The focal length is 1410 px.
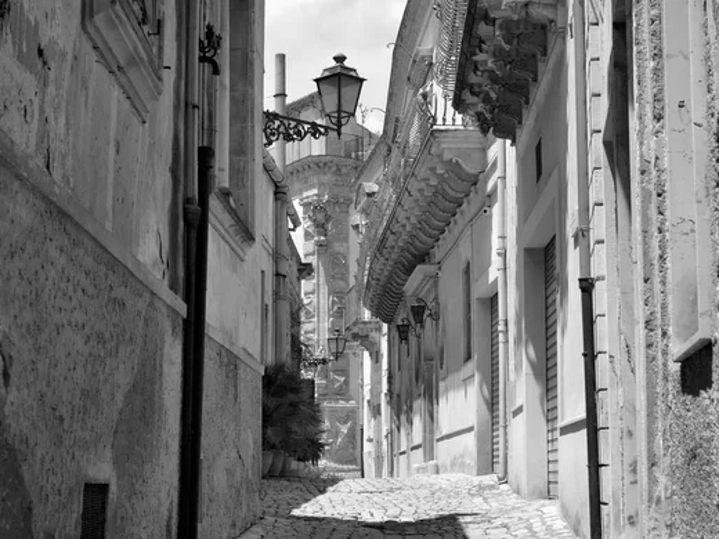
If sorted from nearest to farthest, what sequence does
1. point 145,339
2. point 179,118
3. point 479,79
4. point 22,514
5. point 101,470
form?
point 22,514
point 101,470
point 145,339
point 179,118
point 479,79

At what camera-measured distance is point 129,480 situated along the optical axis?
280 inches

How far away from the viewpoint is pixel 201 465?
9.66 m

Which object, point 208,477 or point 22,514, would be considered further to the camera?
point 208,477

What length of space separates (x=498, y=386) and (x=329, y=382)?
1368 inches

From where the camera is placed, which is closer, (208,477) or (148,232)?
(148,232)

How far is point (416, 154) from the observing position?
66.1ft

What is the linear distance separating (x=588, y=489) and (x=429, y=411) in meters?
15.6

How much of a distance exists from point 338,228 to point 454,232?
3217 centimetres

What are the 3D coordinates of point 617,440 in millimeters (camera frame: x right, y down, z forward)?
(1629, 1079, 8901)

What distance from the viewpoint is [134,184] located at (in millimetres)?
7421

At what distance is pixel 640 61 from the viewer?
6.83 metres

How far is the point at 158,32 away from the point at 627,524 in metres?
4.05

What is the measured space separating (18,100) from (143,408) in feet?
8.96

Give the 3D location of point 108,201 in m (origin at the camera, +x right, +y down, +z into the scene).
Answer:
(-1.19, -0.32, 6.68)

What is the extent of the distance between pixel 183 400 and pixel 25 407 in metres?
3.87

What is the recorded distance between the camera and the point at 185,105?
30.1 feet

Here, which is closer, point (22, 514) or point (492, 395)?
point (22, 514)

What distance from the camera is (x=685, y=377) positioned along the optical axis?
6004 millimetres

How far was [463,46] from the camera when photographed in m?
14.1

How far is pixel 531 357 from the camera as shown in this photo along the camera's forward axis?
562 inches

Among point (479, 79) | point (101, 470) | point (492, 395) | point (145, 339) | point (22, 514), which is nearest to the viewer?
point (22, 514)

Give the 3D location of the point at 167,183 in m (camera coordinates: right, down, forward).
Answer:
(-1.16, -0.52, 8.55)
